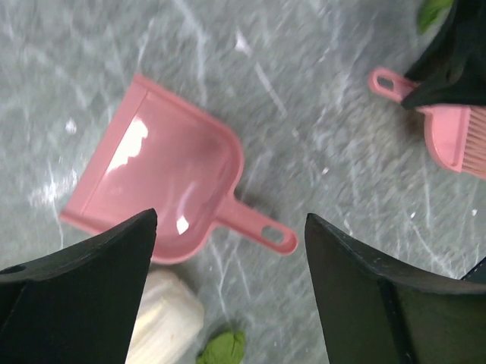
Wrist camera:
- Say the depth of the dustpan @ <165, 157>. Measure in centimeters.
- 28.4 centimeters.
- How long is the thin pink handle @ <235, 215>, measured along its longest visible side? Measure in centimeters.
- Maybe 8.2 centimeters.
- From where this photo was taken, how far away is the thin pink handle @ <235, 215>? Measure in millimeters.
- Close to 278 millimeters.
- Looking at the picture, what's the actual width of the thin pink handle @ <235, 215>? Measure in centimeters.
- Something like 2.5 centimeters.
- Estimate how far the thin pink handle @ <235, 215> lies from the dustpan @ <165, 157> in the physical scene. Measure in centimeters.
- ~8.7 centimeters
